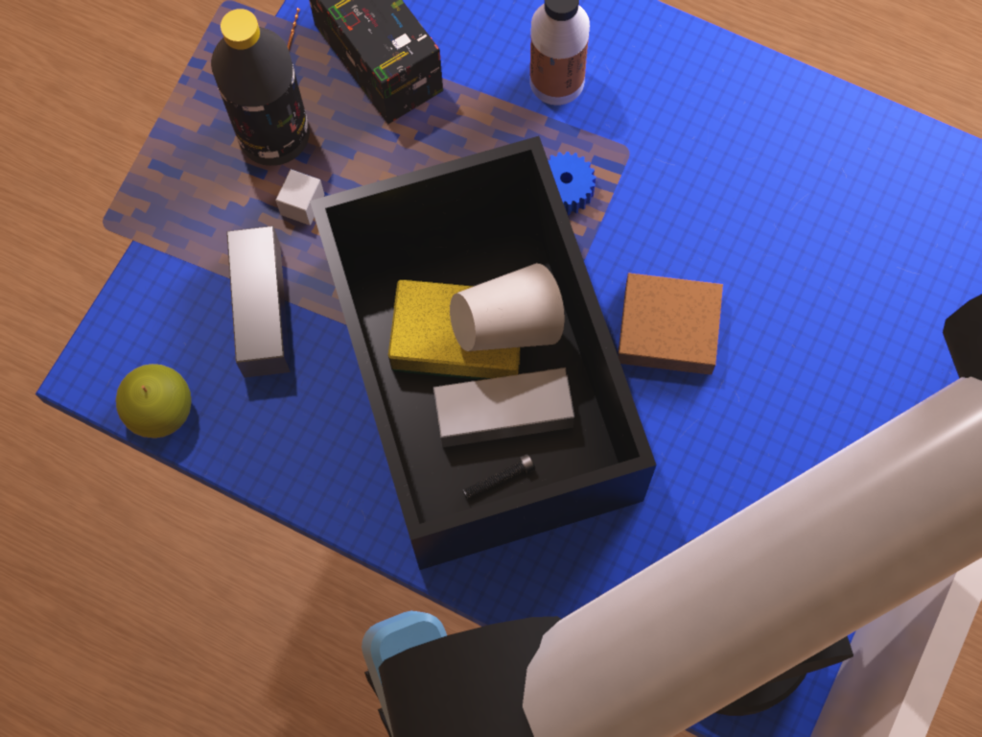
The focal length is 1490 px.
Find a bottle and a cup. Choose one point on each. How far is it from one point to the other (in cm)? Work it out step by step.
Bottle: at (260, 90), depth ≈ 125.9 cm
Cup: at (509, 311), depth ≈ 122.3 cm
Gap across the image ≈ 28.1 cm
Depth gap = 125.9 - 122.3 = 3.6 cm
Distance = sqrt(gap across the image^2 + depth gap^2) = sqrt(28.1^2 + 3.6^2) = 28.3 cm
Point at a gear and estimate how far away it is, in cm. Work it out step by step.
Position in the image: (573, 180)
Opposite edges: (566, 151), (585, 205)
Size in pixels = sqrt((585 - 566)^2 + (205 - 151)^2) = 57 px
Physical size ≈ 5.4 cm
Depth = focal length * physical size / size in pixels = 1490 * 5.4 / 57 = 141.2 cm
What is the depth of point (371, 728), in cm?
206.1
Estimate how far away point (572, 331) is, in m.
1.324
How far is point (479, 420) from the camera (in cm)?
126.7
